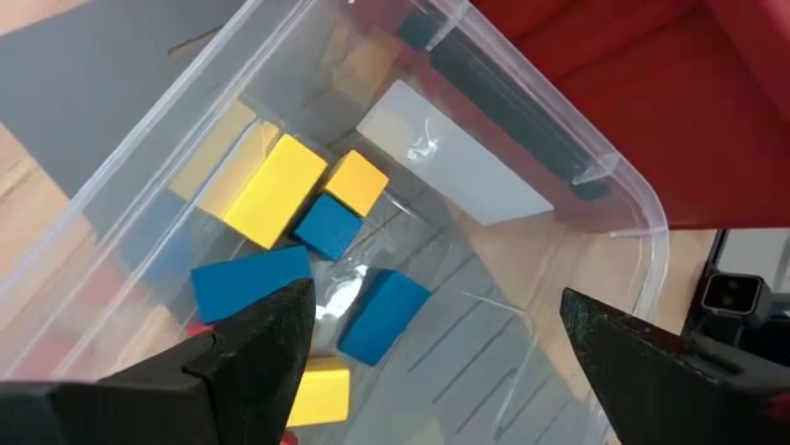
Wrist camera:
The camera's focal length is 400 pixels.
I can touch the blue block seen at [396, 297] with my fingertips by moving 1.2 cm to the left, 8.5 cm down and 14.7 cm forward.
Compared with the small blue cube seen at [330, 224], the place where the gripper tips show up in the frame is lower.
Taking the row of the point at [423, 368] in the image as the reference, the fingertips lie above it.
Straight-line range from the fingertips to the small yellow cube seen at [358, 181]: 15.9 cm.
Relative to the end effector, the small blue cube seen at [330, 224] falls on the left.
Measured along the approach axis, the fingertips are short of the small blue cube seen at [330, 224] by 13.5 cm.
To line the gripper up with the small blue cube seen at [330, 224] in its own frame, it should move 5.3 cm to the left and 2.7 cm down.
